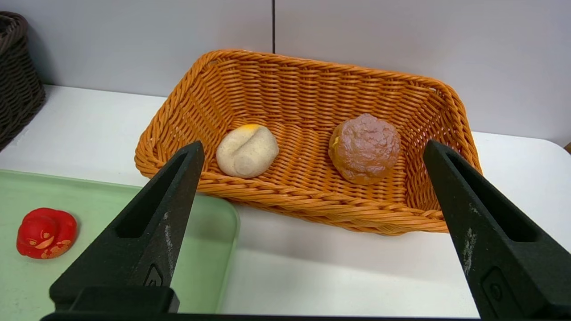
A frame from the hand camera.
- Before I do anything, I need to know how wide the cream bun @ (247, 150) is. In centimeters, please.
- 6.7 centimeters
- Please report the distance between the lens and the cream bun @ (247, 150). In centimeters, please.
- 30.0 centimeters
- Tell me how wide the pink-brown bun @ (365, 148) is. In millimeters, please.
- 73 millimeters
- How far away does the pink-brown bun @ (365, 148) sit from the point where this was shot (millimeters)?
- 288 millimeters
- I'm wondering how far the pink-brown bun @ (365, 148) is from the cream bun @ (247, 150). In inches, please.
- 4.7 inches
